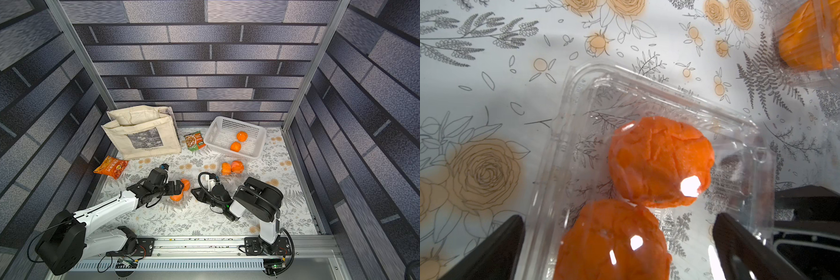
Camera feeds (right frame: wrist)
Only counting the approach direction, the open container located at (573,89) is forward of the fingertip plane by 8.0 centimetres.
The TCP, moving up or down in the tool frame to center on the open container located at (573,89), needs to go 3.5 centimetres up.
Seen from the wrist camera, the open container located at (573,89) is offset from the fingertips by 3.3 centimetres to the left.
